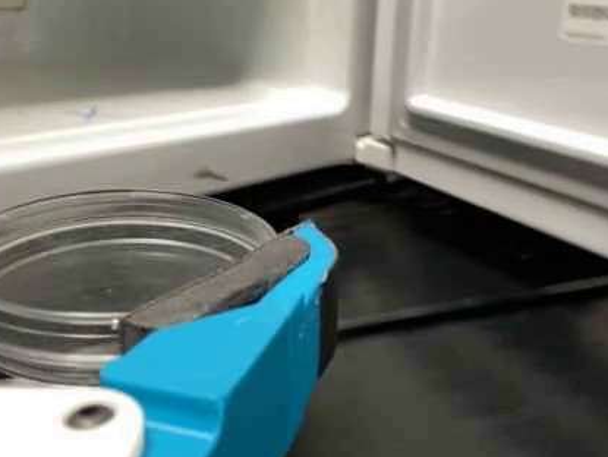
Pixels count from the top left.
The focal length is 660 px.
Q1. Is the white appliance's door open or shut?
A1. Open

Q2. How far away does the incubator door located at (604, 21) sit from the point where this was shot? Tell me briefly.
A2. The depth of the incubator door located at (604, 21) is 24.7cm.

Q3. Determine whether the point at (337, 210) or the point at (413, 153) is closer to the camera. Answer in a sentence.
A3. Comparing the point at (337, 210) with the point at (413, 153), the nearer to the camera is the point at (413, 153).

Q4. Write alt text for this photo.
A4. A blue gripper finger with a dark grey pad beside a clear round dish, in front of a white appliance on a black surface.

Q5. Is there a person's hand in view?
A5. No, there's no person's hand in view.

